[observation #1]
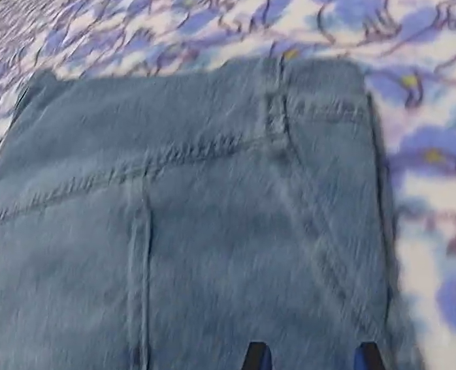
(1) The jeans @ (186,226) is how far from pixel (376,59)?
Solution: 178mm
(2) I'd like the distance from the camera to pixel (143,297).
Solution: 197mm
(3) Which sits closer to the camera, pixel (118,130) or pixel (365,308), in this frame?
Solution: Pixel (365,308)
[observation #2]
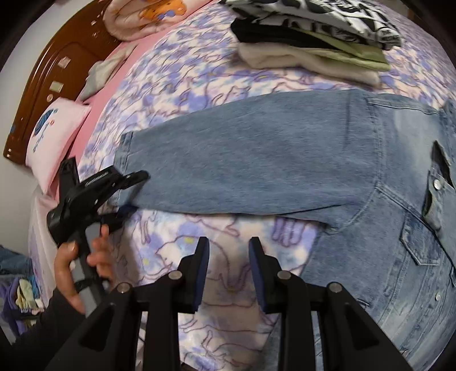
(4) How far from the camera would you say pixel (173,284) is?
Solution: 71mm
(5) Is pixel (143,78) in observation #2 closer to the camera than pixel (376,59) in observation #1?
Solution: No
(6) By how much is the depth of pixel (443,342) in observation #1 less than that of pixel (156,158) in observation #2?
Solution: 127mm
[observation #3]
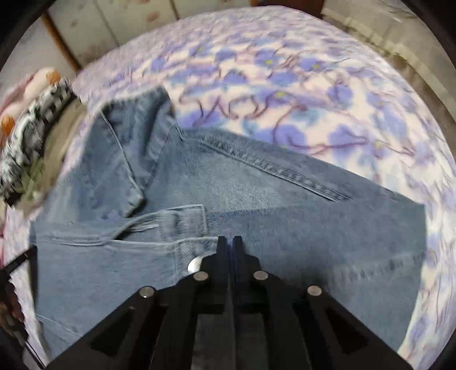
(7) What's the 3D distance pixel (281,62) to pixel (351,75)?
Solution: 119mm
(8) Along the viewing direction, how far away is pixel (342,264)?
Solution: 105mm
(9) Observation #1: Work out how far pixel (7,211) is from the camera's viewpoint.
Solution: 260mm
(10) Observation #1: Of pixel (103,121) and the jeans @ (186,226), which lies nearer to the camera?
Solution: The jeans @ (186,226)
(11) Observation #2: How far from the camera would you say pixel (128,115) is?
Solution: 342mm
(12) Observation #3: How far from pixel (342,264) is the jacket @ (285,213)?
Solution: 62mm
